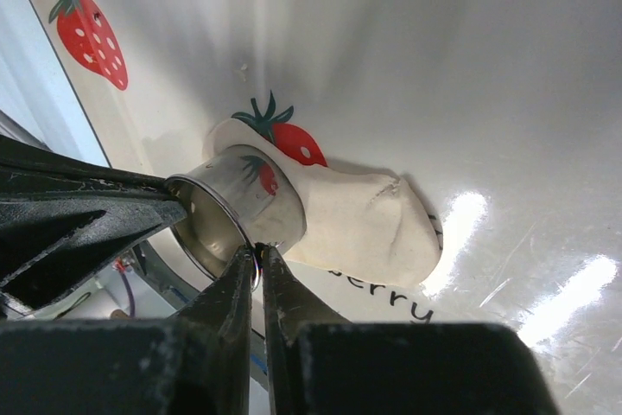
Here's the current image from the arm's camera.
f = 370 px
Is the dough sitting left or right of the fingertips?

right

